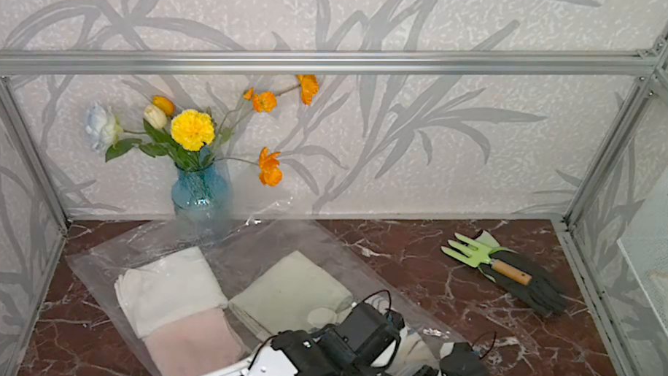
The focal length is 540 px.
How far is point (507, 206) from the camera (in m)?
1.270
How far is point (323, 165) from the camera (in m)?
1.169
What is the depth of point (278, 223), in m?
1.214
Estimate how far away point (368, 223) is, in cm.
122.2
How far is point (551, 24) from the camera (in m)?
0.938
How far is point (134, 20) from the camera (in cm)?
92.0
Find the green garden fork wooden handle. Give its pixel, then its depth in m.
(501, 267), 1.117 m
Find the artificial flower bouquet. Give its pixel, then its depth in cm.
(189, 137), 92.3 cm
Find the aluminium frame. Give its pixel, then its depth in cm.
(657, 71), 95.6 cm
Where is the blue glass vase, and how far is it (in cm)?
(197, 196), 112.8 cm
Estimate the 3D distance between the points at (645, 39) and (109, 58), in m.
0.955
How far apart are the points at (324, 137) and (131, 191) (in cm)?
45.4
